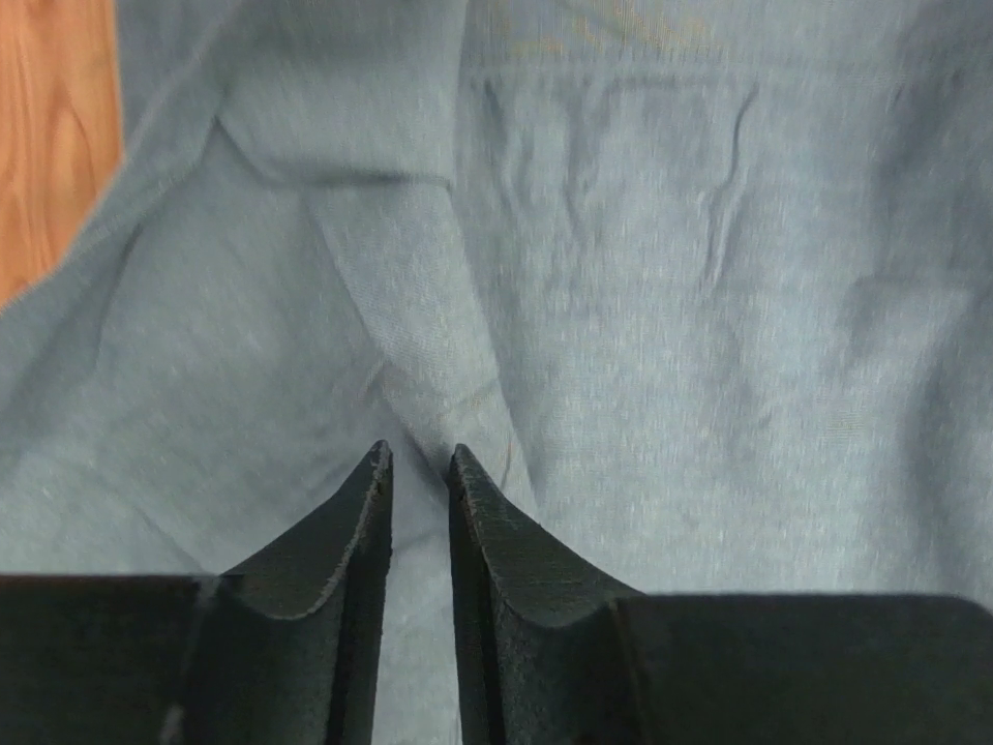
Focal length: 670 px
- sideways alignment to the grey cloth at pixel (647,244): right 0.061 m
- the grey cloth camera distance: 0.184 m
